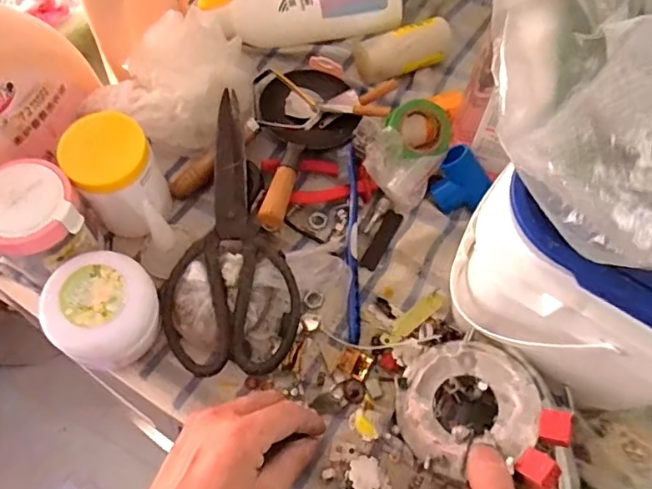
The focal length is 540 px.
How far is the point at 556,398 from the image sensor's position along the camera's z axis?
41.3 cm

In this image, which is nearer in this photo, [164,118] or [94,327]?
[94,327]

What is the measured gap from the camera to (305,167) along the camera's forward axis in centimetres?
52.4

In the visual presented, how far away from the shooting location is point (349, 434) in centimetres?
43.1

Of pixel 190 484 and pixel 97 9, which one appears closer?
pixel 190 484

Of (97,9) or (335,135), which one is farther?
(335,135)

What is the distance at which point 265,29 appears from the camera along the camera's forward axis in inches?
21.82

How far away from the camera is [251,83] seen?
0.542 meters

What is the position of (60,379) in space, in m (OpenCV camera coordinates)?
(-0.676, 0.343, 1.338)

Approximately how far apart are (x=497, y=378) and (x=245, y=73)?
0.368 m

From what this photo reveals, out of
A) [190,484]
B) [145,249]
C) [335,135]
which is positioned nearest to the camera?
[190,484]

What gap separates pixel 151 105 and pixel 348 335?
27.2 cm

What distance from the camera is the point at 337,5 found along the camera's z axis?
1.842 feet

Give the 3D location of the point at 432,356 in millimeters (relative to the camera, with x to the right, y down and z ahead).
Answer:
(82, 86, 415)

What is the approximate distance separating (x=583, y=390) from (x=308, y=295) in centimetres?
22.7

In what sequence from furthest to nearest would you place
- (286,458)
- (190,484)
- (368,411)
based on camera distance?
(368,411) → (286,458) → (190,484)

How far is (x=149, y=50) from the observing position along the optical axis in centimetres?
49.6

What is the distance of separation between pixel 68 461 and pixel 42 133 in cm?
114.5

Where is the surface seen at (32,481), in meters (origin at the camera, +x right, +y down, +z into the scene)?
(-0.737, 0.594, 1.317)

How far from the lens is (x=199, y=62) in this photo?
1.632ft

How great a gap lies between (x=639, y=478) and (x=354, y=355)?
219 mm

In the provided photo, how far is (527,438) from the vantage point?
1.185 feet

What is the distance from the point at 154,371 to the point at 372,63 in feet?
1.207
